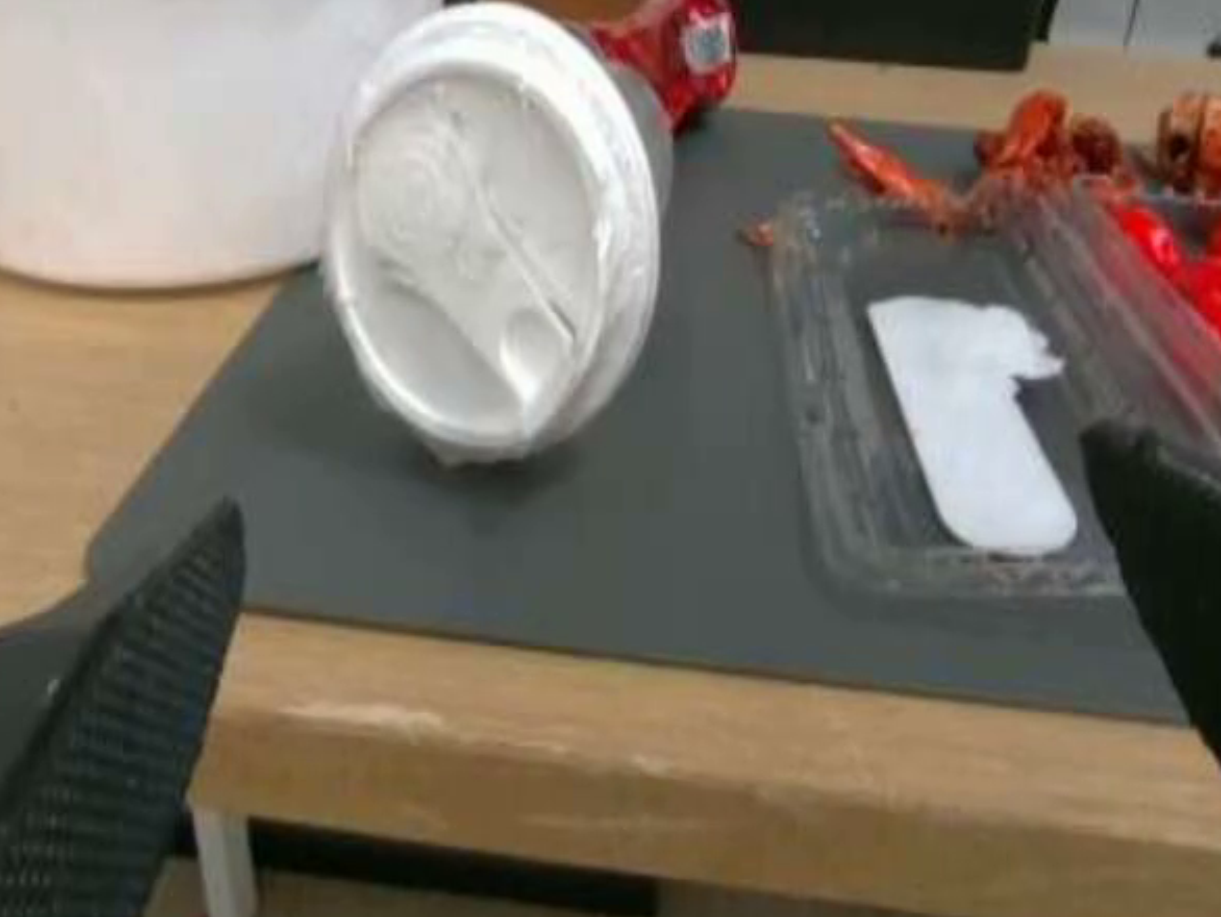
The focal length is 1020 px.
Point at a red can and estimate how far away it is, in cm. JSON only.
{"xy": [667, 42], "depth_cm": 48.7}
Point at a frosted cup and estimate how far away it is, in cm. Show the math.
Location: (503, 230)
Opposite edges: (325, 216), (661, 253)
Size in the image = √((661 - 325)² + (253 - 216)²) = 338 px
Actual size ≈ 8.4 cm
Distance = focal length × actual size / size in the image = 1020 × 8.4 / 338 = 25.3 cm
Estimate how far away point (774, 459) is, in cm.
28.7
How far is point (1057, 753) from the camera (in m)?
0.206
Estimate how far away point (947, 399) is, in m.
0.298
